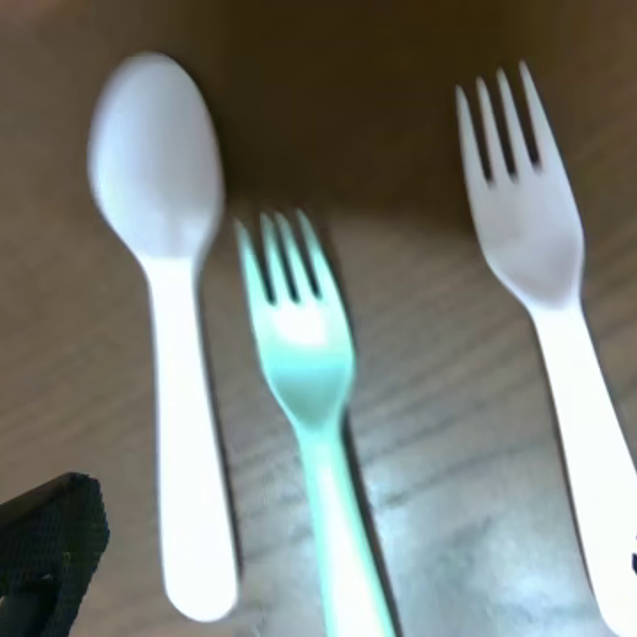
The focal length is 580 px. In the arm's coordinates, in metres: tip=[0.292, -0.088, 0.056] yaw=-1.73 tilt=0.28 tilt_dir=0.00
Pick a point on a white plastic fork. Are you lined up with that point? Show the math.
White plastic fork: at (524, 209)
Spot straight below the gripper: (379, 403)
Gap right in the picture ≈ 0.037 m
Gap up in the picture ≈ 0.054 m
Picture right, in the arm's axes = (cos(yaw), sin(yaw)) = (cos(-1.73), sin(-1.73)) = (-0.159, -0.987)
Picture up, in the arm's axes = (-sin(yaw), cos(yaw)) = (0.987, -0.159)
Move = gap right · picture right + gap up · picture up = 0.037 · (-0.159, -0.987) + 0.054 · (0.987, -0.159) = (0.047, -0.045) m
Target = tip + move = (0.292, -0.088) + (0.047, -0.045) = (0.339, -0.133) m
Distance to move = √(0.047² + (-0.045)²) = 0.065 m
Lined up (within 0.02 m)? 0.065 ≥ 0.02, so no
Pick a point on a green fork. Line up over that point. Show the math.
Green fork: at (305, 344)
Spot straight below the gripper: (379, 403)
Gap right in the picture ≈ -0.020 m
Gap up in the picture ≈ 0.018 m
Picture right, in the arm's axes = (cos(yaw), sin(yaw)) = (cos(-1.73), sin(-1.73)) = (-0.159, -0.987)
Picture up, in the arm's axes = (-sin(yaw), cos(yaw)) = (0.987, -0.159)
Move = gap right · picture right + gap up · picture up = -0.020 · (-0.159, -0.987) + 0.018 · (0.987, -0.159) = (0.021, 0.017) m
Target = tip + move = (0.292, -0.088) + (0.021, 0.017) = (0.313, -0.071) m
Distance to move = √(0.021² + 0.017²) = 0.027 m
Already lined up (within 0.02 m)? 0.027 ≥ 0.02, so no
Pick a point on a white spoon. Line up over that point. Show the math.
White spoon: at (154, 153)
Spot straight below the gripper: (379, 403)
Gap right in the picture ≈ -0.060 m
Gap up in the picture ≈ 0.068 m
Picture right, in the arm's axes = (cos(yaw), sin(yaw)) = (cos(-1.73), sin(-1.73)) = (-0.159, -0.987)
Picture up, in the arm's axes = (-sin(yaw), cos(yaw)) = (0.987, -0.159)
Move = gap right · picture right + gap up · picture up = -0.060 · (-0.159, -0.987) + 0.068 · (0.987, -0.159) = (0.077, 0.048) m
Target = tip + move = (0.292, -0.088) + (0.077, 0.048) = (0.369, -0.040) m
Distance to move = √(0.077² + 0.048²) = 0.091 m
Already lined up (within 0.02 m)? 0.091 ≥ 0.02, so no
